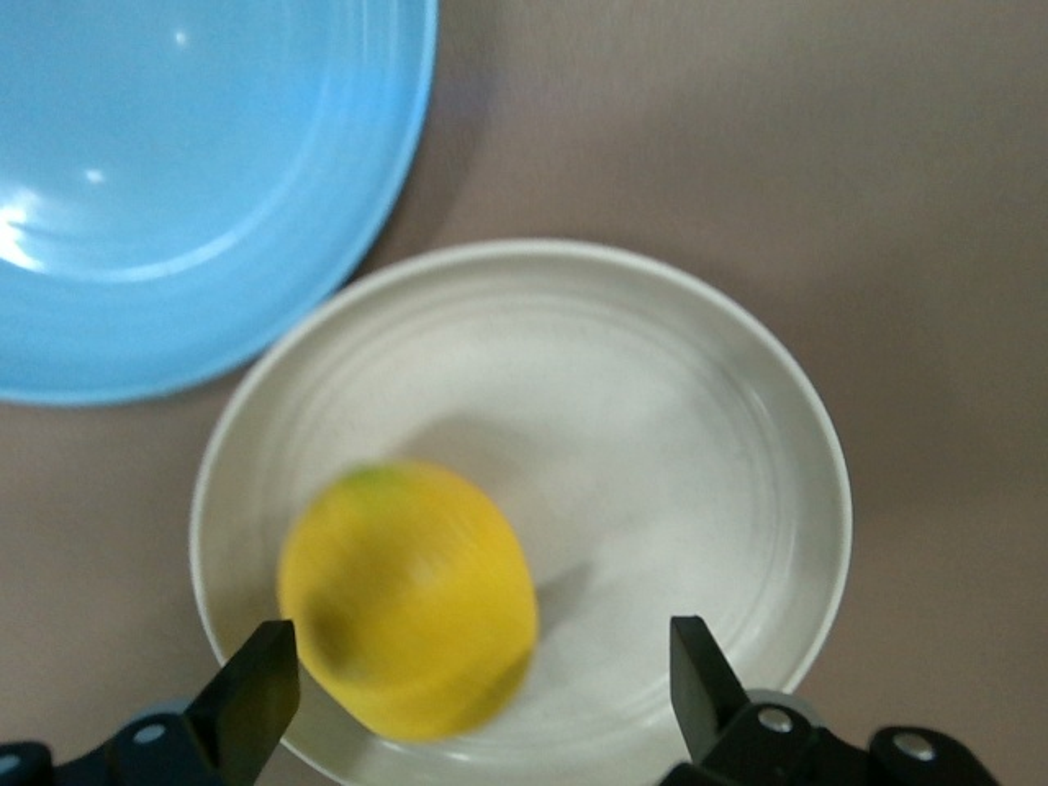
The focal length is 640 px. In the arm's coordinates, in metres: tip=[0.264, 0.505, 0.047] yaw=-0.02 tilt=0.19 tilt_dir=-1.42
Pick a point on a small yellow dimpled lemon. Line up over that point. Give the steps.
Small yellow dimpled lemon: at (405, 590)
Going straight down, the gripper lands at: (486, 616)
Error right in the image ≈ -0.021 m
Error up in the image ≈ 0.010 m
Image right, in the arm's axes = (cos(yaw), sin(yaw)) = (cos(-0.02), sin(-0.02)) = (1.000, -0.020)
Image up, in the arm's axes = (-sin(yaw), cos(yaw)) = (0.020, 1.000)
Move = error right × image right + error up × image up = -0.021 × (1.000, -0.020) + 0.010 × (0.020, 1.000) = (-0.021, 0.010) m
New position = tip + move = (0.264, 0.505) + (-0.021, 0.010) = (0.243, 0.515) m
Distance to move = √((-0.021)² + 0.010²) = 0.023 m
Lined up before the move (within 0.02 m)? 0.023 ≥ 0.02, so no
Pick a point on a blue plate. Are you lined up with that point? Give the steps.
Blue plate: at (205, 154)
Going straight down, the gripper lands at: (486, 616)
Error right in the image ≈ -0.075 m
Error up in the image ≈ 0.119 m
Image right, in the arm's axes = (cos(yaw), sin(yaw)) = (cos(-0.02), sin(-0.02)) = (1.000, -0.020)
Image up, in the arm's axes = (-sin(yaw), cos(yaw)) = (0.020, 1.000)
Move = error right × image right + error up × image up = -0.075 × (1.000, -0.020) + 0.119 × (0.020, 1.000) = (-0.073, 0.120) m
New position = tip + move = (0.264, 0.505) + (-0.073, 0.120) = (0.191, 0.625) m
Distance to move = √((-0.073)² + 0.120²) = 0.140 m
Lined up (within 0.02 m)? 0.140 ≥ 0.02, so no
